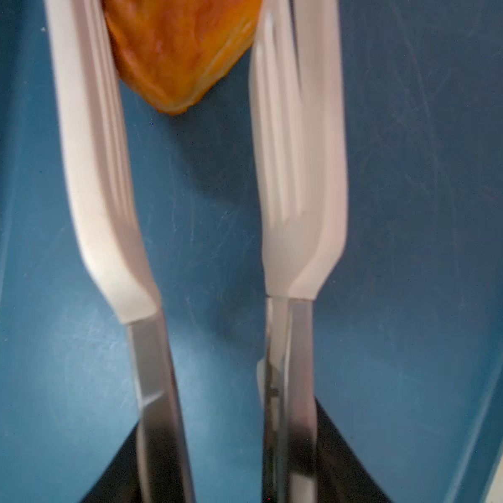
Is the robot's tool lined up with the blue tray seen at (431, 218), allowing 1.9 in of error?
No
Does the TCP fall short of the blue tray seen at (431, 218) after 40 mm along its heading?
Yes
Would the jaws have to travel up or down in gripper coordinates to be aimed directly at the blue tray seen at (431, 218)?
Up
